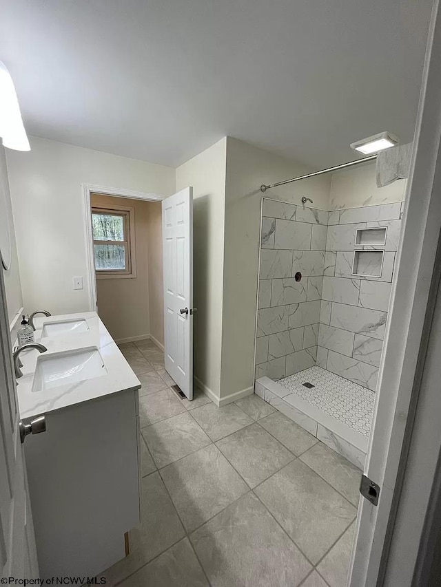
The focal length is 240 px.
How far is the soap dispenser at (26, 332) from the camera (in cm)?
150.5
